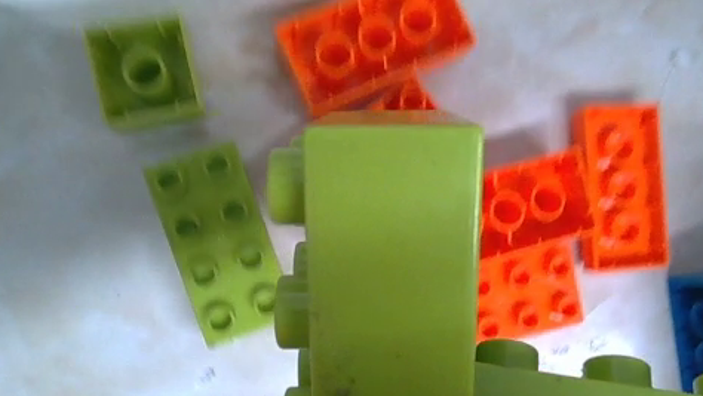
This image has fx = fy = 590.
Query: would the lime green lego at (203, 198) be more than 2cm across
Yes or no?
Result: yes
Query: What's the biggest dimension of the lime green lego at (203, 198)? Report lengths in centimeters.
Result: 6.1
